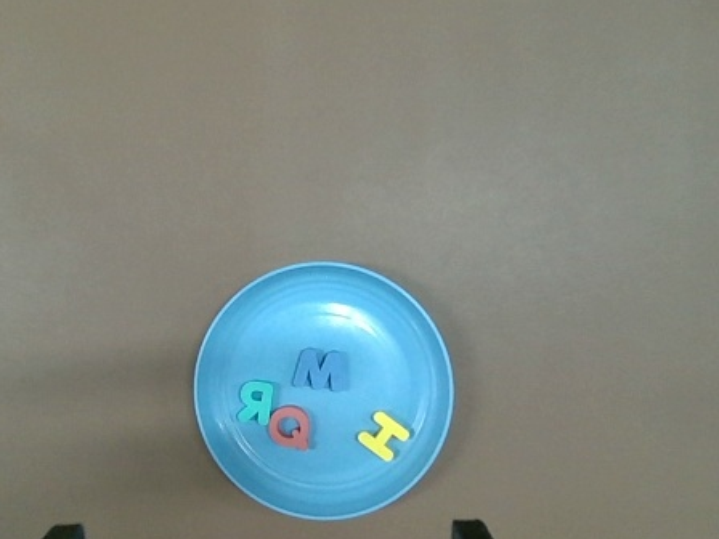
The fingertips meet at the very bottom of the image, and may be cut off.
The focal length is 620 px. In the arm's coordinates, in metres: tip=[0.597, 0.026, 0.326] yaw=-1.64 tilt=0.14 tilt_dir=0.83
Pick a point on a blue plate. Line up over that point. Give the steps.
Blue plate: at (324, 380)
Spot straight below the gripper: (341, 369)
Offset right in the image ≈ -0.013 m
Offset up in the image ≈ -0.009 m
Image right, in the arm's axes = (cos(yaw), sin(yaw)) = (cos(-1.64), sin(-1.64)) = (-0.069, -0.998)
Image up, in the arm's axes = (-sin(yaw), cos(yaw)) = (0.998, -0.069)
Move = offset right × image right + offset up × image up = -0.013 × (-0.069, -0.998) + (-0.009) × (0.998, -0.069) = (-0.008, 0.014) m
New position = tip + move = (0.597, 0.026) + (-0.008, 0.014) = (0.589, 0.040) m
Length of the move = √((-0.008)² + 0.014²) = 0.016 m
Lined up to begin with (within 0.02 m)? 0.016 < 0.02, so yes
